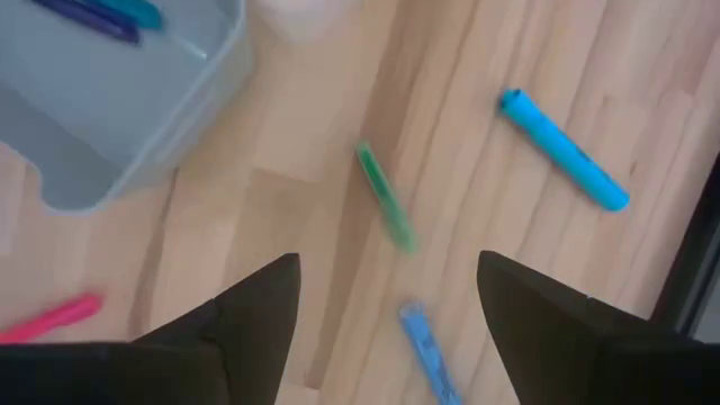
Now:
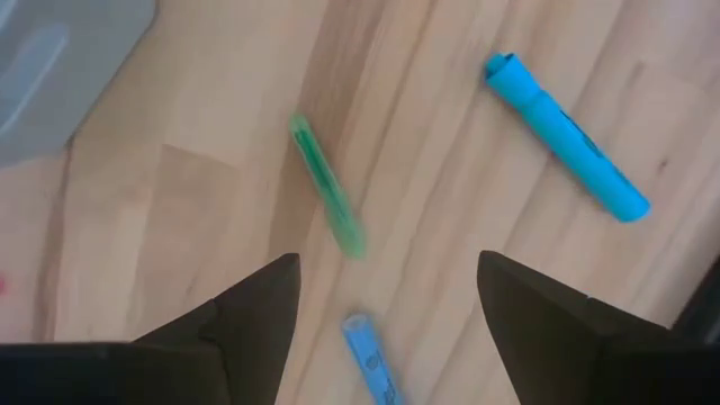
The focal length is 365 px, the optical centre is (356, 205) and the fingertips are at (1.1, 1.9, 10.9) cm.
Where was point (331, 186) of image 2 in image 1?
[388, 195]
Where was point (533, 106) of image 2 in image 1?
[537, 128]
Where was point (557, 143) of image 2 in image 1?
[556, 153]
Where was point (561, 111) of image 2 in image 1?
[558, 129]
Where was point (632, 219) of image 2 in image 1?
[617, 209]
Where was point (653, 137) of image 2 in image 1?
[624, 146]
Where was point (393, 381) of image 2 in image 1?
[444, 361]
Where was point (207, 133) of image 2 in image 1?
[288, 157]
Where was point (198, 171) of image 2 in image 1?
[280, 188]
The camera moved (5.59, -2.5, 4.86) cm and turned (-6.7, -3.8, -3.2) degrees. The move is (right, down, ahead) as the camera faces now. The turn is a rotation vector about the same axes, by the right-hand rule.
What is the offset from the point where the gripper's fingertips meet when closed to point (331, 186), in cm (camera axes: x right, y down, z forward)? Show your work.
In image 1: (388, 195)
Lens distortion: small
Corrected for the turn = (388, 195) rotated by (6.7, 3.8, 3.2) degrees = (415, 154)
Shift in x = 415 − 331 = 84 px
Pixels from centre = 415 − 356 = 59 px
Depth = (focal length × move right − pixels from centre × move ahead) / shift = (365 × 5.59 − 59 × 4.86) / 84 = (2040.35 − 286.74) / 84 = 1753.61 / 84 = 20.9 cm
Right of the camera = (x − centre x) × depth / focal length = (331 − 356) × 20.9 / 365 = -1.4 cm
Down from the camera = (y − centre y) × depth / focal length = (186 − 205) × 20.9 / 365 = -1.1 cm
From the fingertips = (right, down, depth) − fingertips = (-1.4, -1.1, 20.9) − (1.1, 1.9, 10.9) = (-2.5, -3.0, 10.0) cm
Between the fingers? no
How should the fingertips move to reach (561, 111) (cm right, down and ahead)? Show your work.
In image 1: (558, 129)
Lens distortion: small
Corrected for the turn = (558, 129) rotated by (6.7, 3.8, 3.2) degrees = (603, 92)
Shift in x = 603 − 561 = 42 px
Pixels from centre = 603 − 356 = 247 px
Depth = (focal length × move right − pixels from centre × move ahead) / shift = (365 × 5.59 − 247 × 4.86) / 42 = (2040.35 − 1200.42) / 42 = 839.93 / 42 = 20.0 cm
Right of the camera ≈ 11.4 cm
Down from the camera ≈ -5.2 cm
From the fingertips = (right, down, depth) − fingertips = (11.4, -5.2, 20.0) − (1.1, 1.9, 10.9) = (10.3, -7.1, 9.1) cm
Between the fingers? no
